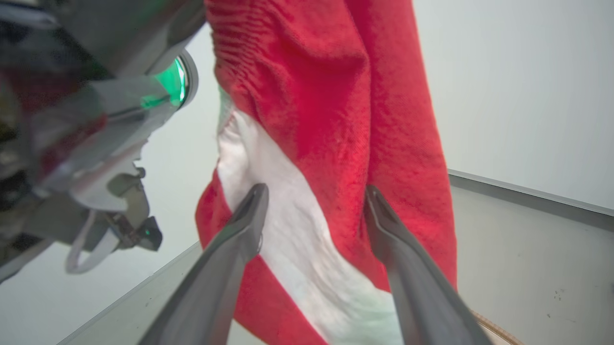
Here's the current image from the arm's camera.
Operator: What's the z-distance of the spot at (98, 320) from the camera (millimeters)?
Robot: 592 millimeters
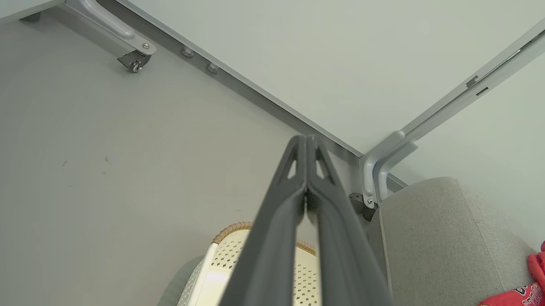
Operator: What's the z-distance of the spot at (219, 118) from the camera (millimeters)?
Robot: 770 millimeters
